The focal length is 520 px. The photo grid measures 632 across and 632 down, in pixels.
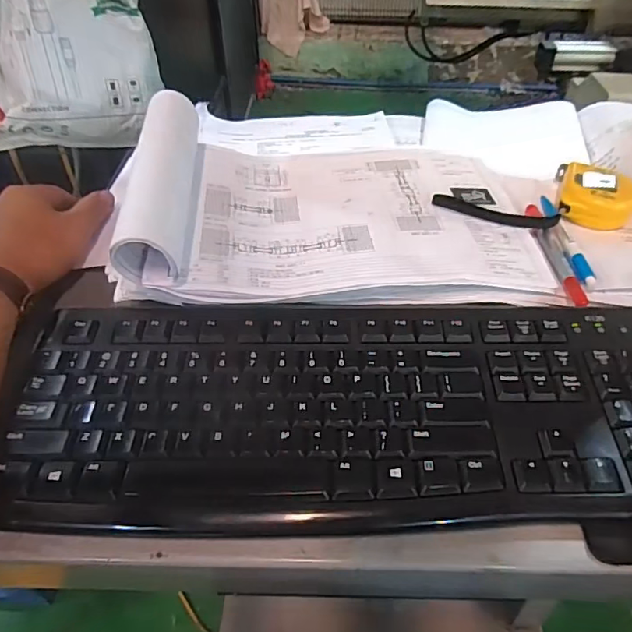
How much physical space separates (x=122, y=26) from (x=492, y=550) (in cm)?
68.2

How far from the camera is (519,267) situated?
38.2 centimetres

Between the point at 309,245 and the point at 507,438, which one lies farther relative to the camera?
the point at 309,245

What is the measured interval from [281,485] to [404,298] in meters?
0.157

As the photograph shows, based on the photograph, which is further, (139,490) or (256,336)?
(256,336)

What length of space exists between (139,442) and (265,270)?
14.1cm

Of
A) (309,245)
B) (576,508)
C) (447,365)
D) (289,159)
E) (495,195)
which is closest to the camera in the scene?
(576,508)

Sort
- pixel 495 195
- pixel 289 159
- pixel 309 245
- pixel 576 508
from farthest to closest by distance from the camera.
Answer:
pixel 289 159
pixel 495 195
pixel 309 245
pixel 576 508

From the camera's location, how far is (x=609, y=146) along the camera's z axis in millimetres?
514

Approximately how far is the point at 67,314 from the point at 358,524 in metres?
0.250

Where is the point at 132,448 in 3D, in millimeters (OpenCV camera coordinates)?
(-103, 75, 297)

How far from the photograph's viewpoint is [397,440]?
11.51 inches

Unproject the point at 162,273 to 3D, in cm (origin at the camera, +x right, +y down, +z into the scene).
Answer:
(-9.9, -2.7, 33.9)

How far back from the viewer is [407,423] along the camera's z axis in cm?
29.9

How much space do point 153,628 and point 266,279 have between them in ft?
3.805

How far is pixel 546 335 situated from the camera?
0.340 m

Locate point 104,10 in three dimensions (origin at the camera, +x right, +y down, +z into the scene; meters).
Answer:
(-0.249, -0.360, 0.624)

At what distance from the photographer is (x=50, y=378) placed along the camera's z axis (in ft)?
1.070

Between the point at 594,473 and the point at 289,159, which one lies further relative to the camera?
the point at 289,159

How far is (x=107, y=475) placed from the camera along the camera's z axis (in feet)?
0.946

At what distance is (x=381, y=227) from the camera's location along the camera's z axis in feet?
1.317

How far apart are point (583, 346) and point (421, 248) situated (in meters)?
0.131

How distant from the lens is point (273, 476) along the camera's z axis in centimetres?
28.4
